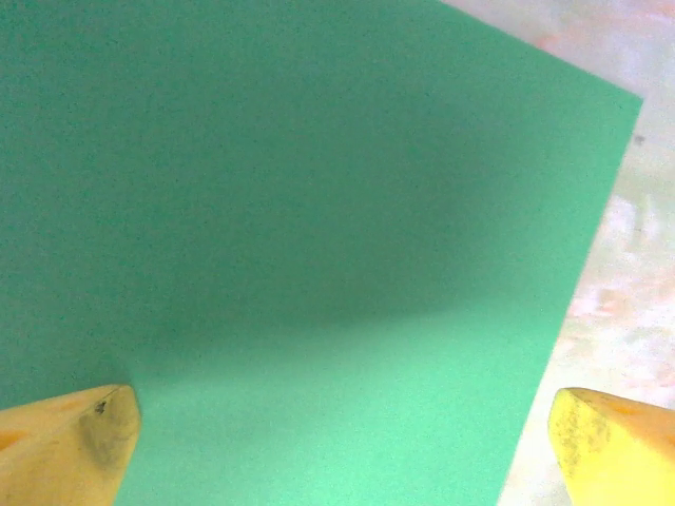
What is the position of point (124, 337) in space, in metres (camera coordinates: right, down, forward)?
(-0.048, 0.019, 0.093)

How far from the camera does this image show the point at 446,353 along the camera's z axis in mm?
120

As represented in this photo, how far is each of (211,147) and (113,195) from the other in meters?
0.02

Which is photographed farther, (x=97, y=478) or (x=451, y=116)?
(x=451, y=116)

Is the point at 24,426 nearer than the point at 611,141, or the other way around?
the point at 24,426

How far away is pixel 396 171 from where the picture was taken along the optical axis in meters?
0.10

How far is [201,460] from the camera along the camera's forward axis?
105 millimetres

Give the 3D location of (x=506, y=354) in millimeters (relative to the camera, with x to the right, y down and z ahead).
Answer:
(52, 31, 127)

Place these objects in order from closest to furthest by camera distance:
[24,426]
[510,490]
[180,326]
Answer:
[24,426] → [180,326] → [510,490]

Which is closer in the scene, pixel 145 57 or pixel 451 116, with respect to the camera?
pixel 145 57

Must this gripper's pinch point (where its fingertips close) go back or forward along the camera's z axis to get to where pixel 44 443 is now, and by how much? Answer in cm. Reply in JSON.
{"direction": "back", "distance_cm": 2.8}

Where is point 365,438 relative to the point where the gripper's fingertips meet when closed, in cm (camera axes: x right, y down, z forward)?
(0.7, 2.4, 2.4)

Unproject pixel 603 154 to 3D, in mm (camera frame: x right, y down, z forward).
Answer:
(78, -29, 121)

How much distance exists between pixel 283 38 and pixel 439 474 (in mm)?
131

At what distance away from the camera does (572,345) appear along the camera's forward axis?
0.13 m

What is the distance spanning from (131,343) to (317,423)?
53 mm

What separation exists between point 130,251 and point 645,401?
17.9 centimetres

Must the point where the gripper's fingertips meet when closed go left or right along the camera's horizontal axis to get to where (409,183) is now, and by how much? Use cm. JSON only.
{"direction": "right", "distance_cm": 1.7}

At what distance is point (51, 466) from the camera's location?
6.9cm

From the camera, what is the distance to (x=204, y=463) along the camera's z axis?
0.11 m

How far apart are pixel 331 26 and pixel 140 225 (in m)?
0.06

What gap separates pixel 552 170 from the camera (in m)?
0.12

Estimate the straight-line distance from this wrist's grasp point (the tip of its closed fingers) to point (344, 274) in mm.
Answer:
26

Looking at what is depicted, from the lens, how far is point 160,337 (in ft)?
0.31

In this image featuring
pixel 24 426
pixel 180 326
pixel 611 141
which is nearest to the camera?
pixel 24 426

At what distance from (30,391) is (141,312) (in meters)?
0.03

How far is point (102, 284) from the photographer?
0.09 m
